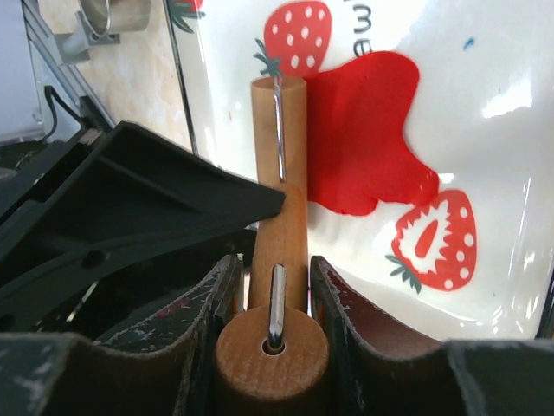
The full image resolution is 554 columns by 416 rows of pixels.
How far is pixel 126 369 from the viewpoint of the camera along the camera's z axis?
0.032 m

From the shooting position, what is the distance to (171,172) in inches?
6.58

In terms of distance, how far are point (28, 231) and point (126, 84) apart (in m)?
0.324

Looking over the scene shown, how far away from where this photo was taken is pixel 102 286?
17.4 centimetres

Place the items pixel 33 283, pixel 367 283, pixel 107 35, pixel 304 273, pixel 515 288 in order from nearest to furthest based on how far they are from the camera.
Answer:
1. pixel 33 283
2. pixel 304 273
3. pixel 515 288
4. pixel 367 283
5. pixel 107 35

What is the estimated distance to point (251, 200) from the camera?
0.538 feet

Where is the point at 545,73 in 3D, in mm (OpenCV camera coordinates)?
(97, -49, 132)

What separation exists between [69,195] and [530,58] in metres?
0.178

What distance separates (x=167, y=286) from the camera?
179mm

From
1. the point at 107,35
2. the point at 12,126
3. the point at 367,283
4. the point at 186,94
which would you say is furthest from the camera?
the point at 12,126

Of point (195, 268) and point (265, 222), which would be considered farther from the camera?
point (195, 268)

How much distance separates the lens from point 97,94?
1.588ft

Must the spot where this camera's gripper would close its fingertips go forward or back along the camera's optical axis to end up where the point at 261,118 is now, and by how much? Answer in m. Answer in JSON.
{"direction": "forward", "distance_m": 0.024}

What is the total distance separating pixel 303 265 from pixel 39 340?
11.8cm

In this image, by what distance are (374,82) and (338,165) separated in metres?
0.052

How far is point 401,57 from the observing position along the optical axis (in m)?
0.170

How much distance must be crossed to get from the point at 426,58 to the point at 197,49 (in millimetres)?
181

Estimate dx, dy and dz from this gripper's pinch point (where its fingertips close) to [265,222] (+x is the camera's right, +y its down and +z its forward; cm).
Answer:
(-0.5, -1.5, 1.5)

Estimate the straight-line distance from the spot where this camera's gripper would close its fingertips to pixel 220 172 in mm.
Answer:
49

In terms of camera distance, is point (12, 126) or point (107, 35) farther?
point (12, 126)

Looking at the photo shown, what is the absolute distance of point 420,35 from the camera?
0.160 m

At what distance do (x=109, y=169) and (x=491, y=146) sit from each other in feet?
0.520

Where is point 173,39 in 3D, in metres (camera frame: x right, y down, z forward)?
(-0.077, -0.126, 0.281)

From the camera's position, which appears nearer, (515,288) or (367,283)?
(515,288)

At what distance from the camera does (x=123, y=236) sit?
145mm

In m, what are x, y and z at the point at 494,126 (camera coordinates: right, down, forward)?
(0.090, -0.034, 0.151)

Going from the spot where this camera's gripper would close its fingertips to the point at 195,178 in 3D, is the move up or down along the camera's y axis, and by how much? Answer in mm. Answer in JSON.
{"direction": "up", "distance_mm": 34}
